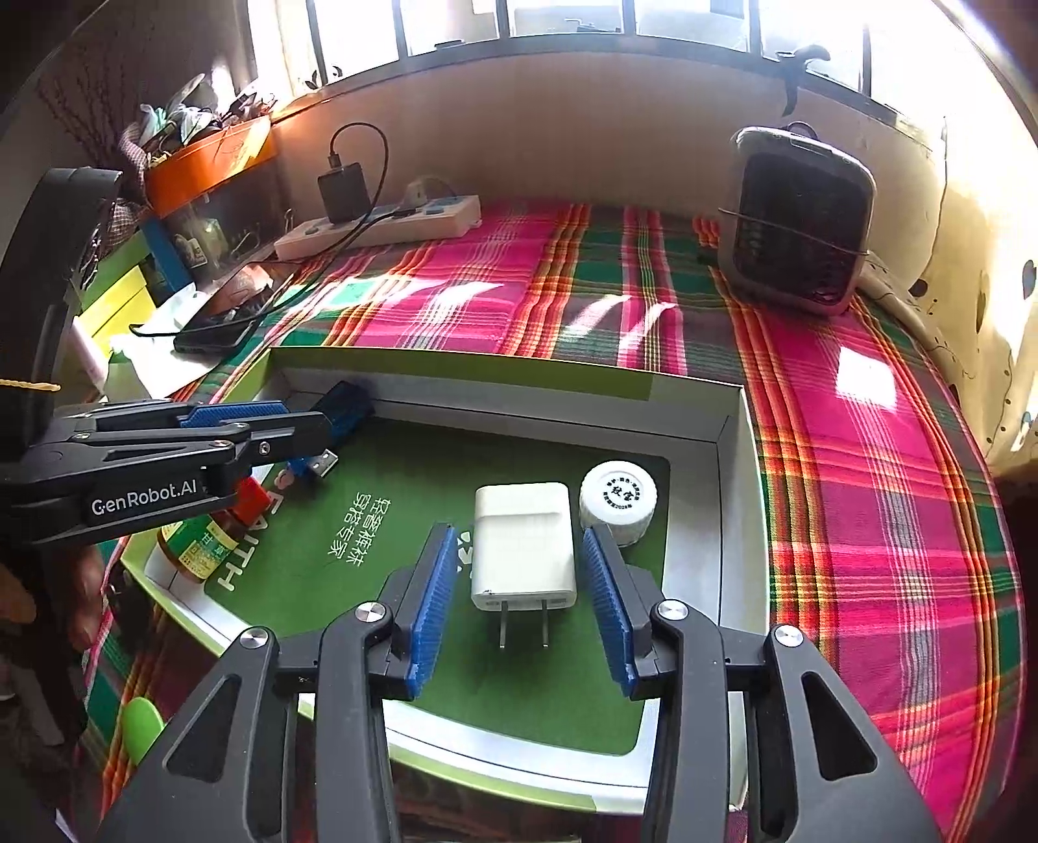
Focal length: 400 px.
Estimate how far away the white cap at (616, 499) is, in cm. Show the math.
Actual size ≈ 2.7 cm
Edge pixels: (581, 482), (651, 517)
Size in the image = √((651 − 581)² + (517 − 482)²) = 78 px
Depth = focal length × actual size / size in the image = 400 × 2.7 / 78 = 13.8 cm
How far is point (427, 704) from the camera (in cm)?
10.7
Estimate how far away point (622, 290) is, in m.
0.26
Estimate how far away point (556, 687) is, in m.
0.11
